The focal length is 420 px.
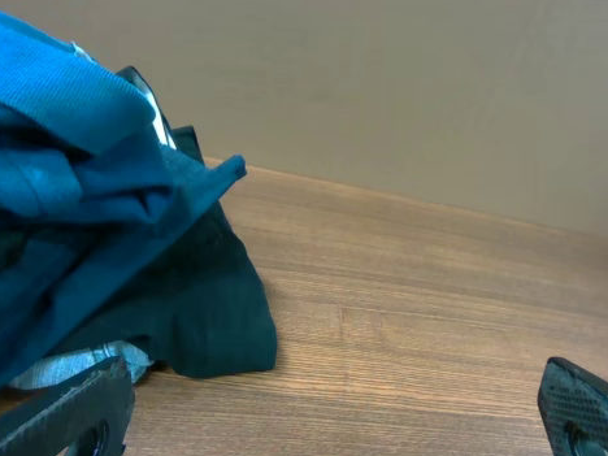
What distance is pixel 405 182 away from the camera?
0.624 metres

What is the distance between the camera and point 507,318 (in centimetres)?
42.1

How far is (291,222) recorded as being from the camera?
49.9 centimetres

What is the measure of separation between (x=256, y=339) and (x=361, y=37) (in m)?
0.400

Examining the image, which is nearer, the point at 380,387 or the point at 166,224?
the point at 166,224

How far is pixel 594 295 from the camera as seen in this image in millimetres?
499

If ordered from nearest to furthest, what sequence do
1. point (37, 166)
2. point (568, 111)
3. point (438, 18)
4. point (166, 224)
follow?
1. point (37, 166)
2. point (166, 224)
3. point (438, 18)
4. point (568, 111)

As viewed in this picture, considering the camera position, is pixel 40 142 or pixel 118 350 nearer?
pixel 40 142

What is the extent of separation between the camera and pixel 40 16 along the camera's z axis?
0.523 metres

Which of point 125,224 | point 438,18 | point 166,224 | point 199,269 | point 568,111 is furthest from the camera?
point 568,111

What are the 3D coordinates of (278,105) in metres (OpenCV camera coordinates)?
(-0.032, -0.163, 0.569)

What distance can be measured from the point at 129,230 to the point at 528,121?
0.543 m

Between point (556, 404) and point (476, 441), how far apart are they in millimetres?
245

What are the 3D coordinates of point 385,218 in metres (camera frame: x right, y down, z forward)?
(0.110, -0.012, 0.560)

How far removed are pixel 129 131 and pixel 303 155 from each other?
396 mm

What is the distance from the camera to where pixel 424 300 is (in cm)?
42.0

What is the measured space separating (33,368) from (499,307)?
0.409 metres

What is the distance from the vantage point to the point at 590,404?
0.072 metres

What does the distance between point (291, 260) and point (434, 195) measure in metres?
0.305

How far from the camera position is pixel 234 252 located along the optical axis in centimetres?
34.6

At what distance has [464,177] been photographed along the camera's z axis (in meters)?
0.618

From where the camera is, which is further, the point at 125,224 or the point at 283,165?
the point at 283,165

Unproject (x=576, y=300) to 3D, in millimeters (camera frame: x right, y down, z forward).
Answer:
(329, 88, 481)
